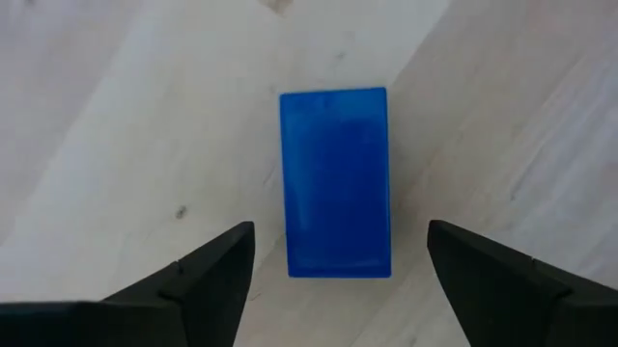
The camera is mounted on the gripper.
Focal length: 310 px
[INFO] the blue tray grip opening: 3cm.
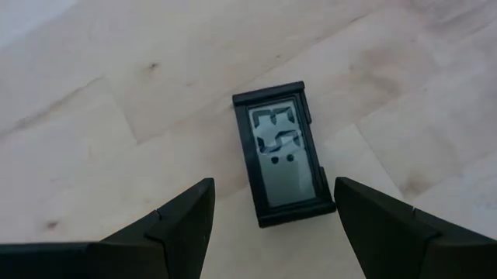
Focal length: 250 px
[INFO] the grey display grip opening: 2cm.
